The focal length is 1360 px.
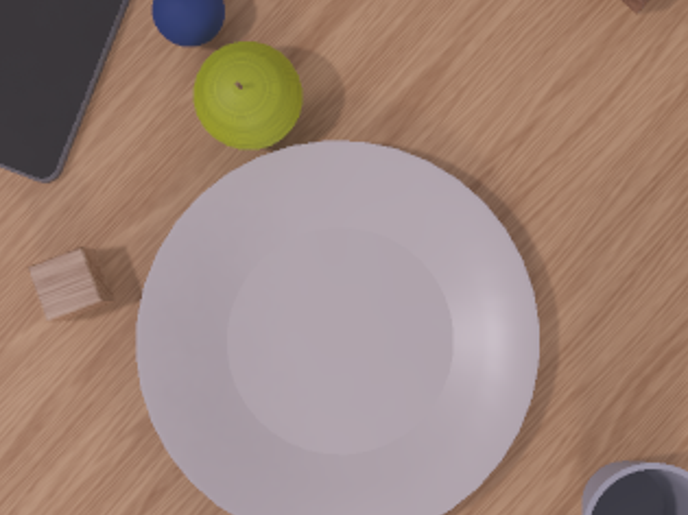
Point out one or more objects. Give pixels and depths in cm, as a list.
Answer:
- ball [188, 9]: 76.9 cm
- plate [337, 343]: 79.1 cm

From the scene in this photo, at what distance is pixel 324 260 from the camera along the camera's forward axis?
79.3 centimetres

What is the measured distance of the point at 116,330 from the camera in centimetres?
80.5

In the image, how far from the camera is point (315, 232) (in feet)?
2.607

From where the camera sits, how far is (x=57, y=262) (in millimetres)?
777

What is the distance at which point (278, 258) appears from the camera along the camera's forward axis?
2.610 ft

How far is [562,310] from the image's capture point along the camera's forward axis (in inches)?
30.91
